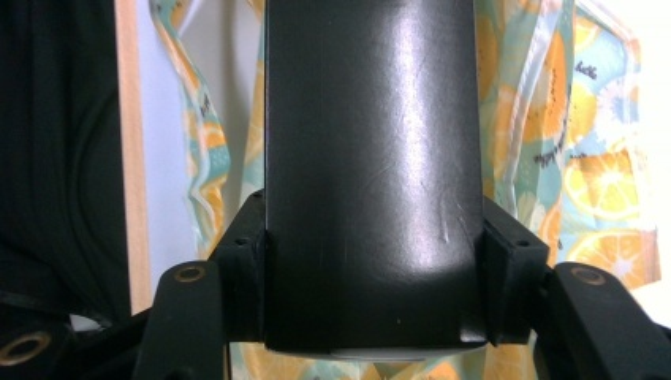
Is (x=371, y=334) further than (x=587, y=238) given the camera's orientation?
No

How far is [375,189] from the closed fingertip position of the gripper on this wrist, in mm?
32

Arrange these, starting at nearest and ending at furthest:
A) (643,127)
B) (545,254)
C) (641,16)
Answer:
(545,254)
(643,127)
(641,16)

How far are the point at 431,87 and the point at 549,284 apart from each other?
50 mm

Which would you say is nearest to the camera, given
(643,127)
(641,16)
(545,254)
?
(545,254)

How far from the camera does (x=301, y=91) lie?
0.276ft

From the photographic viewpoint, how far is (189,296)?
0.202 ft

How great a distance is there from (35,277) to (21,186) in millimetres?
77

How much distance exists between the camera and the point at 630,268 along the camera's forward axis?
0.178 metres

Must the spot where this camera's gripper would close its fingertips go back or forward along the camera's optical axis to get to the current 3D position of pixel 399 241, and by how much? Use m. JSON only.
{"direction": "back", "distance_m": 0.032}

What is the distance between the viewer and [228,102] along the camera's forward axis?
7.97 inches

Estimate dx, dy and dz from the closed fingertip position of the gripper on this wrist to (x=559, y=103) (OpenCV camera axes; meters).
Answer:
(0.091, -0.045, 0.040)

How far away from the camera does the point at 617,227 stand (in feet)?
0.634

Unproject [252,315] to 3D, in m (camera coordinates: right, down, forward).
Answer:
(-0.019, 0.028, 0.077)

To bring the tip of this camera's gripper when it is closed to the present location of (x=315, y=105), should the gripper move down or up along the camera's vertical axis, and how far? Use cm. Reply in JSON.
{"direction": "up", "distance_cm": 2.7}

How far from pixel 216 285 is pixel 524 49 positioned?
15.9 cm

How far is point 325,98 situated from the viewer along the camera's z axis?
8.3 cm

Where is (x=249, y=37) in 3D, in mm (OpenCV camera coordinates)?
(-51, -91, 205)

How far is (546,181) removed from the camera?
151 mm

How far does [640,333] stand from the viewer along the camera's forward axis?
0.053m

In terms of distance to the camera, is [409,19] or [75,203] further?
[75,203]

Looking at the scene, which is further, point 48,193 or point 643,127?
point 48,193

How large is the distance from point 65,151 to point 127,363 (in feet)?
0.864

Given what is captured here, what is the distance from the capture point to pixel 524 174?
6.03 inches

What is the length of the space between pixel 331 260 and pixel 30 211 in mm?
298

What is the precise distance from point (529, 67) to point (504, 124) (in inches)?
1.03

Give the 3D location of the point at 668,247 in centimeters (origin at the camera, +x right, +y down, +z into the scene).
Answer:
(24.3, 4.2, 24.9)
